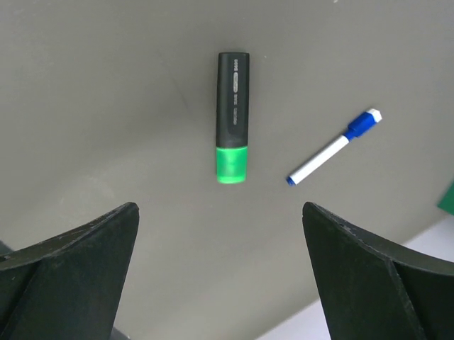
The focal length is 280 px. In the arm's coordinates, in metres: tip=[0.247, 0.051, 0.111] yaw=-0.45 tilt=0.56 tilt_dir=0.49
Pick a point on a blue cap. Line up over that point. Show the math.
Blue cap: at (371, 117)
Going straight down, the gripper lands at: (180, 149)
Offset right in the image ~ 0.184 m
Offset up in the image ~ 0.019 m
Image right, in the arm's axes = (cos(yaw), sin(yaw)) = (cos(-0.45), sin(-0.45)) = (0.900, -0.435)
Image up, in the arm's axes = (-sin(yaw), cos(yaw)) = (0.435, 0.900)
Move = offset right * image right + offset up * image up = 0.184 * (0.900, -0.435) + 0.019 * (0.435, 0.900) = (0.174, -0.063) m
New position = tip + move = (0.247, 0.051) + (0.174, -0.063) = (0.421, -0.012) m
Length of the move = sqrt(0.174**2 + (-0.063)**2) = 0.185 m
Lined up before moving (within 0.02 m)? 0.185 >= 0.02, so no
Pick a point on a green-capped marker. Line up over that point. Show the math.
Green-capped marker: at (232, 110)
Going straight down, the gripper lands at: (180, 149)
Offset right in the image ~ 0.039 m
Offset up in the image ~ 0.034 m
Image right, in the arm's axes = (cos(yaw), sin(yaw)) = (cos(-0.45), sin(-0.45)) = (0.900, -0.435)
Image up, in the arm's axes = (-sin(yaw), cos(yaw)) = (0.435, 0.900)
Move = offset right * image right + offset up * image up = 0.039 * (0.900, -0.435) + 0.034 * (0.435, 0.900) = (0.050, 0.014) m
New position = tip + move = (0.247, 0.051) + (0.050, 0.014) = (0.297, 0.065) m
Length of the move = sqrt(0.050**2 + 0.014**2) = 0.052 m
Lined up before moving (within 0.02 m)? 0.052 >= 0.02, so no
